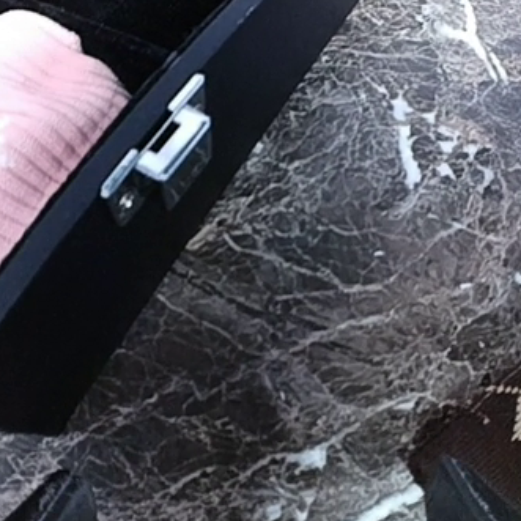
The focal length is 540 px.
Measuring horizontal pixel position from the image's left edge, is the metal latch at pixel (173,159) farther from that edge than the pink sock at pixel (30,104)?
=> yes
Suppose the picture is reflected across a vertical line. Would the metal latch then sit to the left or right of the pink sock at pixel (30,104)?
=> left
